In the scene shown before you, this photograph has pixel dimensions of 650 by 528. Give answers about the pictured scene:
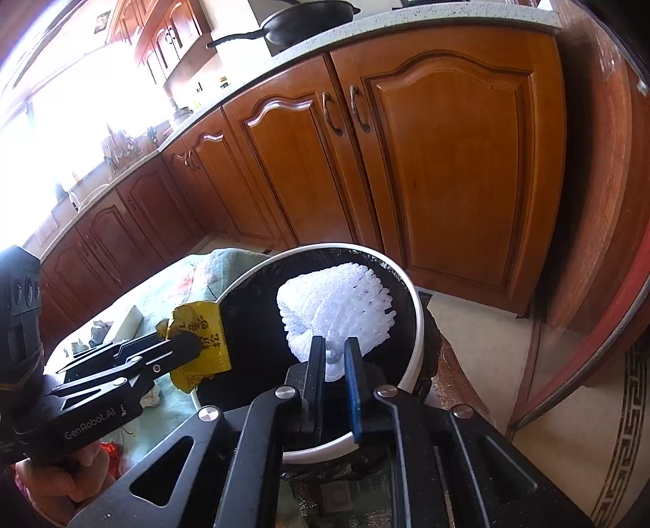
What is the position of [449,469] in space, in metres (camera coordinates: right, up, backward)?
(0.036, -0.057, -0.052)

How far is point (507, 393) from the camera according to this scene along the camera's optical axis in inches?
17.76

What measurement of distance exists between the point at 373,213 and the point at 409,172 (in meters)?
0.164

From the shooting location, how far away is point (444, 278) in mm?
624

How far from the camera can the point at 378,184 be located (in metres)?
0.539

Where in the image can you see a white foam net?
(337, 309)

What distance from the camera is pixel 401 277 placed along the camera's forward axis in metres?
0.181

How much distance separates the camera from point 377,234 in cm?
65.7

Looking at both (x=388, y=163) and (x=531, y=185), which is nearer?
(x=531, y=185)

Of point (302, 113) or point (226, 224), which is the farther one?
point (226, 224)

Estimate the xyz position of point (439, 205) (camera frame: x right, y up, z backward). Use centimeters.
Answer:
(23.4, 15.5, -48.3)

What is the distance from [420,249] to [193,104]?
1598mm

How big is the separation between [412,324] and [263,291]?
155 mm

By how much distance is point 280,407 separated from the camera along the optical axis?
70mm

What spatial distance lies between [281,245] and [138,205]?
3.277 ft

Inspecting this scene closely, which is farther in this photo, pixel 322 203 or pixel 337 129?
pixel 322 203

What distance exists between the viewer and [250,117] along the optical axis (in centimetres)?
58.2

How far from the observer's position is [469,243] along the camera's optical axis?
1.639ft
